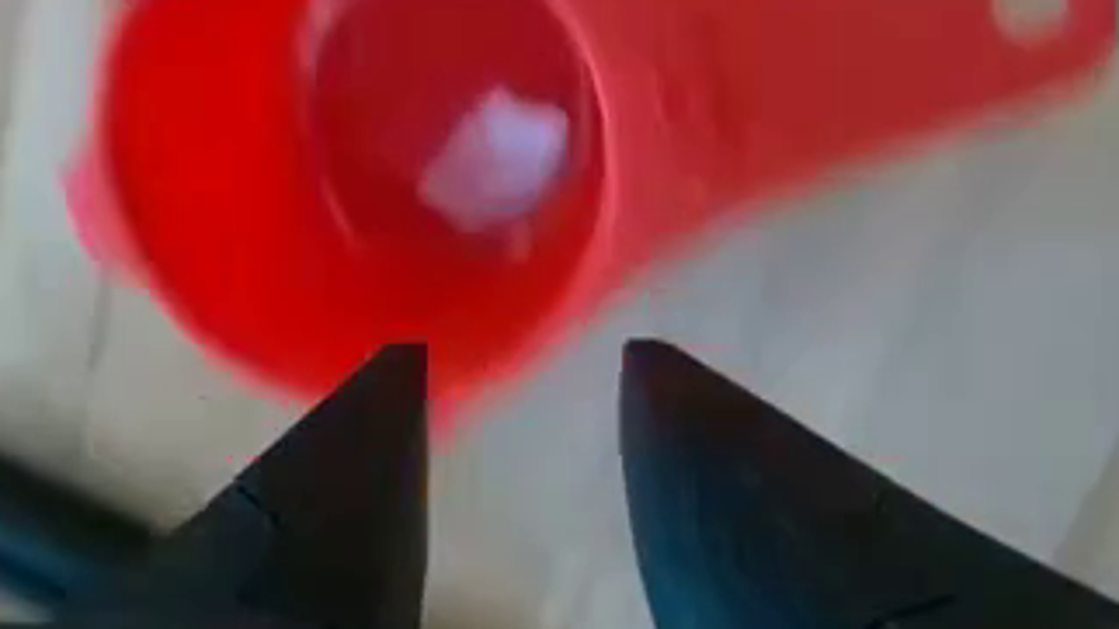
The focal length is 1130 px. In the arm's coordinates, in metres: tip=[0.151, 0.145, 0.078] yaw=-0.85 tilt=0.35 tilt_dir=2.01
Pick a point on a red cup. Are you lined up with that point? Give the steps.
Red cup: pixel (356, 175)
Going straight down, the gripper lands at: (628, 260)
Error right in the image ≈ -0.058 m
Error up in the image ≈ -0.001 m
Image right, in the arm's axes = (cos(yaw), sin(yaw)) = (cos(-0.85), sin(-0.85)) = (0.660, -0.751)
Image up, in the arm's axes = (-sin(yaw), cos(yaw)) = (0.751, 0.660)
Move = error right · image right + error up · image up = -0.058 · (0.660, -0.751) + (-0.001) · (0.751, 0.660) = (-0.039, 0.043) m
New position = tip + move = (0.151, 0.145) + (-0.039, 0.043) = (0.112, 0.188) m
Length of the move = √((-0.039)² + 0.043²) = 0.058 m
Lined up (within 0.02 m)? 0.058 ≥ 0.02, so no
